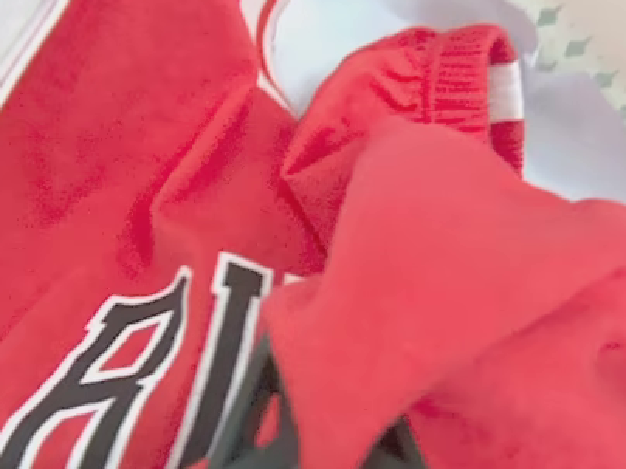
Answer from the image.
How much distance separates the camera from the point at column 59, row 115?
I'd estimate 162 millimetres.
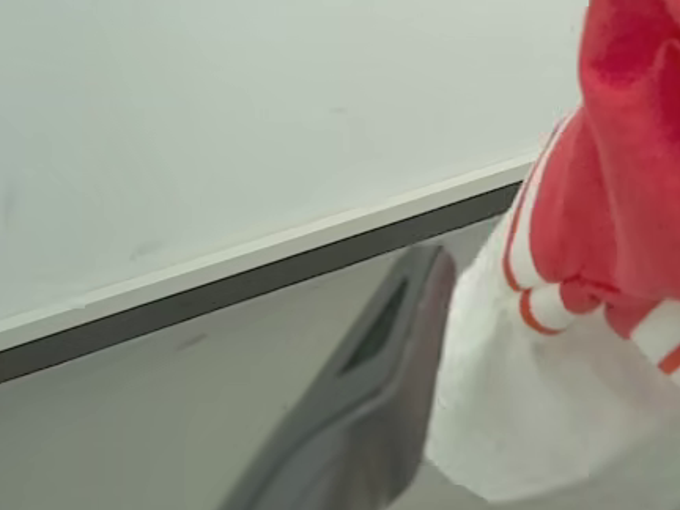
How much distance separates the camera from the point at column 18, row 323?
I'd estimate 815 millimetres.
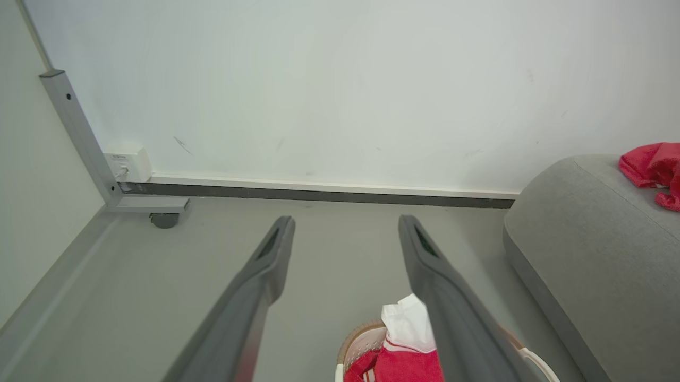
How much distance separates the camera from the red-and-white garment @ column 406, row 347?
I'd estimate 389 millimetres.
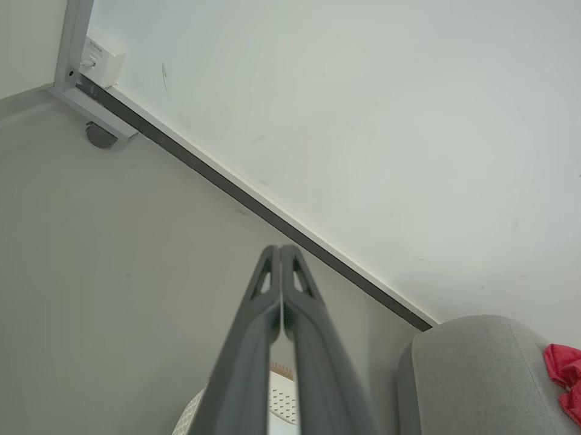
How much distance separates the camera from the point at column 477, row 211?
I'd estimate 739 millimetres.
